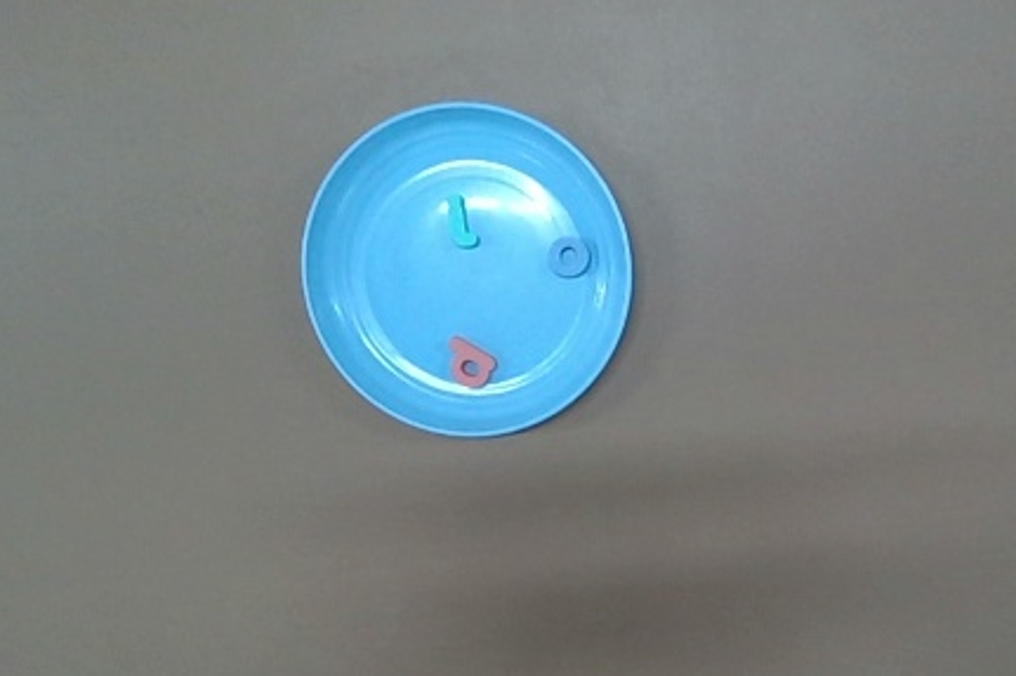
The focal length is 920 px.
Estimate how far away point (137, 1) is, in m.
0.54
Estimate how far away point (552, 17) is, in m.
0.54
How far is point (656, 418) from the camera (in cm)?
58.8
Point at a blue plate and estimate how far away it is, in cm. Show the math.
Pixel: (465, 248)
Edges: (466, 104), (466, 434)
Span in pixels = 434 - 104 = 330 px
Real span ≈ 19.7 cm
Depth = focal length · real span / span in pixels = 920 · 19.7 / 330 = 54.9 cm
